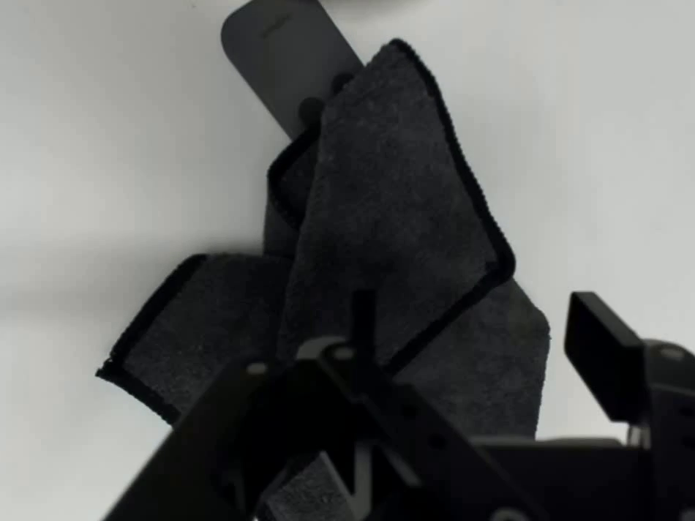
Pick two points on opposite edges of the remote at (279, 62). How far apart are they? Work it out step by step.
Physical span ≈ 4.7 cm
Edge pixels: (249, 86), (332, 22)
Span in the image = √((332 - 249)² + (86 - 22)²) = 105 px
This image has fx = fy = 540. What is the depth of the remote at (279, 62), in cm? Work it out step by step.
Distance = focal length × physical span / span in the image = 540 × 4.7 / 105 = 24.2 cm
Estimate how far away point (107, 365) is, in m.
0.208
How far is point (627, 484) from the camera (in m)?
0.086
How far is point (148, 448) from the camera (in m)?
0.215
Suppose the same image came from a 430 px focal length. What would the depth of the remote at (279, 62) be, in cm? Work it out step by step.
Distance = focal length × physical span / span in the image = 430 × 4.7 / 105 = 19.2 cm
